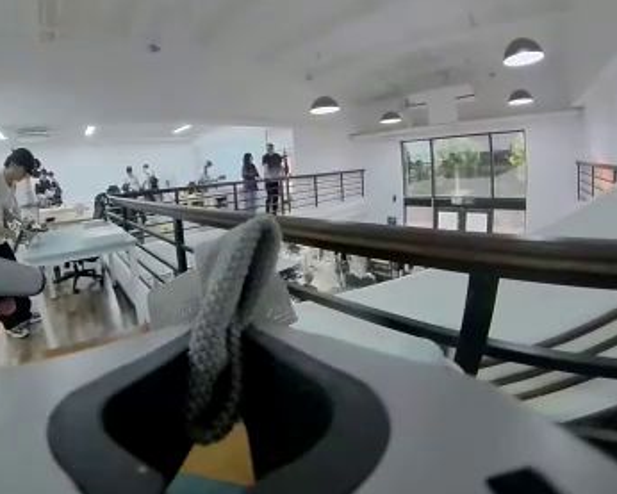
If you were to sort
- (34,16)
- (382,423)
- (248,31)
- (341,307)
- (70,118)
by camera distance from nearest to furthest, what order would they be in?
(382,423) < (341,307) < (34,16) < (70,118) < (248,31)

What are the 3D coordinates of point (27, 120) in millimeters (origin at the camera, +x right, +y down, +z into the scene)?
(-3696, -1590, 2056)

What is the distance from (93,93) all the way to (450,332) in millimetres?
4382

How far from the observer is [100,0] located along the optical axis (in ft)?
5.36

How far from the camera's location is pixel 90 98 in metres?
2.53

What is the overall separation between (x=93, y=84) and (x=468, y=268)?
4353mm

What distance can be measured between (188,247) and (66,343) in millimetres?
1419

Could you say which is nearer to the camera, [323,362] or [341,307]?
[323,362]

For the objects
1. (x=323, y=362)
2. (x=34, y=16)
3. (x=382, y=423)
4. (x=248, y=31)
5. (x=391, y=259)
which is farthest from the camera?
(x=248, y=31)

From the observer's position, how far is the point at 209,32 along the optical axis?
2.97m

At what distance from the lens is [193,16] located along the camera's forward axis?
2524 mm

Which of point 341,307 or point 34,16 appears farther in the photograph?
point 34,16

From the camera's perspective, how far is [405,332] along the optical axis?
0.68 metres

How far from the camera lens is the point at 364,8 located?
119.17 inches

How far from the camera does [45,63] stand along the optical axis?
6.094 feet

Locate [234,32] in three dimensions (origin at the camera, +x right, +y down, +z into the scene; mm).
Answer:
(-922, -3166, 3120)

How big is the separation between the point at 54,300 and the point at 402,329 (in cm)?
322.1

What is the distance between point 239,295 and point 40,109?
4.42 m

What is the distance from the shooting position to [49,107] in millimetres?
2192

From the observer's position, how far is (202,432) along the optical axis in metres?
0.09

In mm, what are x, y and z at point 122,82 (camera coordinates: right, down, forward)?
(-2547, -2305, 2719)

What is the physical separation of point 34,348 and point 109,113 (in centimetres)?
326.3

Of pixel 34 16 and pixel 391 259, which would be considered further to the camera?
pixel 34 16
